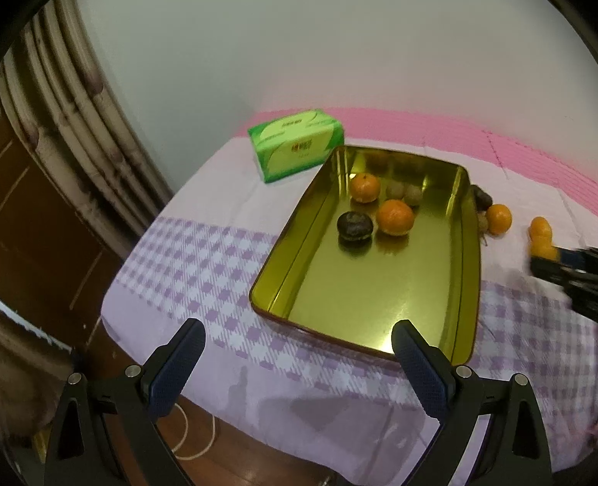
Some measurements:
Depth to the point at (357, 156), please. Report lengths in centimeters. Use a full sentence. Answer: The camera depth at the point at (357, 156) is 29.4 cm.
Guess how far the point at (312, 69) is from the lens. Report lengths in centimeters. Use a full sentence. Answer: The camera depth at the point at (312, 69) is 43.3 cm.
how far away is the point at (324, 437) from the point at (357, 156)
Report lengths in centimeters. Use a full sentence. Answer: The straight-line distance between the point at (357, 156) and the point at (324, 437) is 31.4 cm.
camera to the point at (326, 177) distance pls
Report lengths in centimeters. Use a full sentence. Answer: The distance from the camera to the point at (326, 177) is 27.8 cm.
